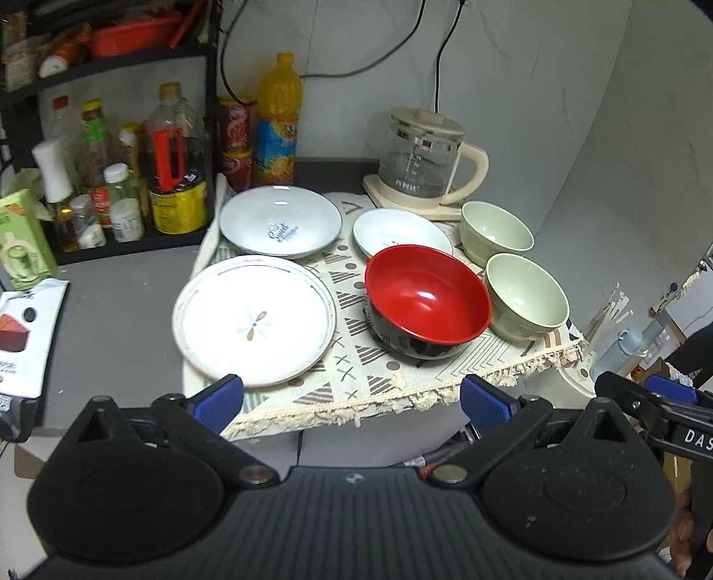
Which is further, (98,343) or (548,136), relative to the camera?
(548,136)

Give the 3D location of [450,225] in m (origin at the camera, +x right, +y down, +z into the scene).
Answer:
(0.205, -0.151, 0.668)

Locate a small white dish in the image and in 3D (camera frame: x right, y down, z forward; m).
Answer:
[396, 232], at (0.079, -0.119, 0.597)

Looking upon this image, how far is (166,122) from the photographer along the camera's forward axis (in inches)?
14.21

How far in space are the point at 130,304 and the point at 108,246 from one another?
0.135 m

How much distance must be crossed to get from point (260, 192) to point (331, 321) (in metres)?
0.313

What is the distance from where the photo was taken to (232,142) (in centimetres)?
53.7

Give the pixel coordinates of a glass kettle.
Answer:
[423, 161]

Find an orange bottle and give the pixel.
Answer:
(277, 121)

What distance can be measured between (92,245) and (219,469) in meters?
0.562

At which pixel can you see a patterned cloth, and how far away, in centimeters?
(383, 379), 39.2 centimeters

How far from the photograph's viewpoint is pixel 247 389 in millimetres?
343

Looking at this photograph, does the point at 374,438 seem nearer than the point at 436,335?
No

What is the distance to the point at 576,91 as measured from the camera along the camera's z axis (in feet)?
2.310

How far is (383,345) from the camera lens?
0.429 metres

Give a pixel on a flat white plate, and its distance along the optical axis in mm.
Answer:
(254, 321), 412 mm

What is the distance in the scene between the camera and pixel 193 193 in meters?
0.445

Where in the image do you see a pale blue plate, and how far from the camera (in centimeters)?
(280, 228), 55.8 centimeters

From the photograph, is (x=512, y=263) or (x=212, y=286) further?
(x=512, y=263)

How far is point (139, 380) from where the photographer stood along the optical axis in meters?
0.330

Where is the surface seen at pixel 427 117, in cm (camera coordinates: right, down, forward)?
(14.0, -34.2, 55.4)

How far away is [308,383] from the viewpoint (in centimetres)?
36.8

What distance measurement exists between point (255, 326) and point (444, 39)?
69.2 cm
